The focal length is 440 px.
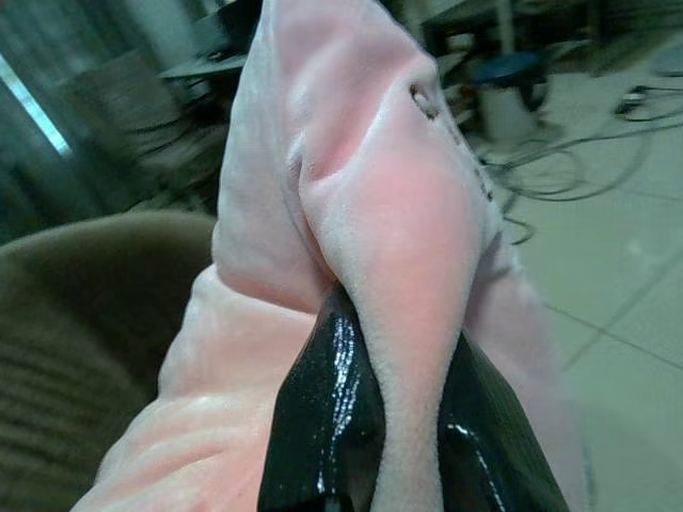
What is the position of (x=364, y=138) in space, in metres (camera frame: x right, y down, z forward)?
(0.005, -0.027, 0.102)

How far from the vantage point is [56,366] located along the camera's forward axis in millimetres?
672

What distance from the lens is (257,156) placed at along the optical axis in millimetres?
122

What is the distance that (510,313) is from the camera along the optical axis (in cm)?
11.6

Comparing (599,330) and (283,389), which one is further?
(599,330)

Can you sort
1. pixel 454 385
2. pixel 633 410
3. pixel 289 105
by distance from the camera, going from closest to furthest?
pixel 454 385, pixel 289 105, pixel 633 410

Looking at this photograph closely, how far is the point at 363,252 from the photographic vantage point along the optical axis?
0.075 meters

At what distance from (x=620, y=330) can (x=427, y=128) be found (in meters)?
1.109

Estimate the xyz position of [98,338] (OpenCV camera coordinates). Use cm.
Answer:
(-41.4, 14.2, 74.0)

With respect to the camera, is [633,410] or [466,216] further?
[633,410]

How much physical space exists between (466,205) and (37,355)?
2.534 feet

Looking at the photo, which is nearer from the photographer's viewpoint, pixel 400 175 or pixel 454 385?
pixel 454 385

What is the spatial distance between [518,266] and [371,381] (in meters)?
0.080

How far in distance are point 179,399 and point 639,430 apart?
98.5cm

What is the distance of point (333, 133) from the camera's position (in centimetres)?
10.5

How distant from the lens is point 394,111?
0.103 metres

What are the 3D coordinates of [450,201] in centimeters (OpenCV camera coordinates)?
(2.0, -1.0, 8.2)

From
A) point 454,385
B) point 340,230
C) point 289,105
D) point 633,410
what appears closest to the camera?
point 454,385

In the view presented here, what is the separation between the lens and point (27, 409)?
615mm

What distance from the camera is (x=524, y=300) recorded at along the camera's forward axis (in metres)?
0.122

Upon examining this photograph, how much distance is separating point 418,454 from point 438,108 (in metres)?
0.087

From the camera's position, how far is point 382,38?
11.7 cm
